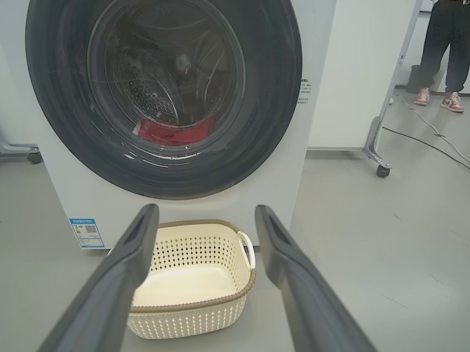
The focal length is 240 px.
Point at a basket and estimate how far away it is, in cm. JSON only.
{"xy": [192, 251], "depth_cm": 63.9}
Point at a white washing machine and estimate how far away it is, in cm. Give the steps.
Position in the image: (168, 82)
Endpoints: (29, 123), (310, 123)
Apparent span = 310 − 29 = 281 px
Actual span ≈ 58.2 cm
Distance = focal length × actual span ÷ apparent span = 240 × 58.2 ÷ 281 = 49.7 cm
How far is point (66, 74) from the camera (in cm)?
43.6
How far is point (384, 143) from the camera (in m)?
1.467
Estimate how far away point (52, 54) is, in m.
0.412
